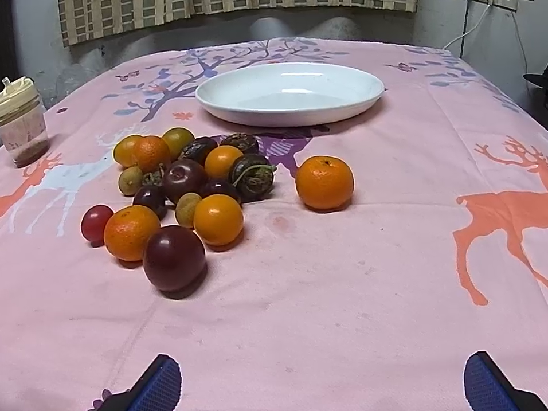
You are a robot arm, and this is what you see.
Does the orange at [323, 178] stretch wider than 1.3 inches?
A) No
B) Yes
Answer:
B
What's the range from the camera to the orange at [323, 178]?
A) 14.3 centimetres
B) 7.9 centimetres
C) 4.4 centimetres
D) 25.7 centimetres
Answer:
D
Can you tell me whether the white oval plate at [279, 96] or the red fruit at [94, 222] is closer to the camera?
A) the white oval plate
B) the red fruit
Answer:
B
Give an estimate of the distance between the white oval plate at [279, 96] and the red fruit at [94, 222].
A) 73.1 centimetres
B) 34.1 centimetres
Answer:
B
